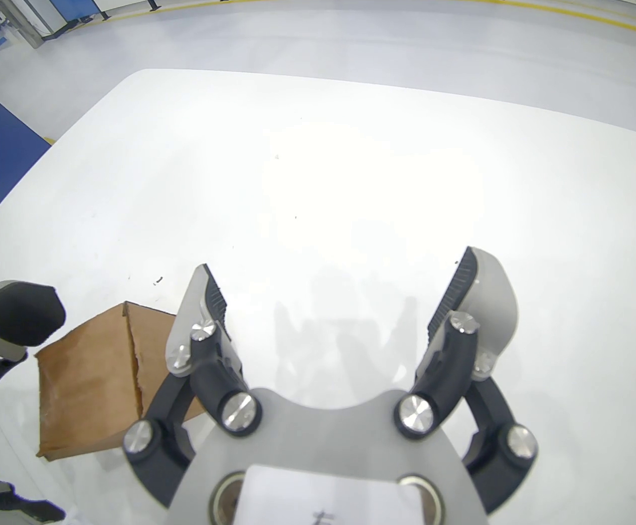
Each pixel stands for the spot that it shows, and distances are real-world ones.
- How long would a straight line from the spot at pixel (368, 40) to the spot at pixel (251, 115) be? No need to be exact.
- About 2.0 m
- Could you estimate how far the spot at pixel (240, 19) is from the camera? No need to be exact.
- About 2.3 m
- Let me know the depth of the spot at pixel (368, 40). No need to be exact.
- About 1.6 m
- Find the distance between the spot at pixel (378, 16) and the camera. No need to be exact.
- About 1.8 m
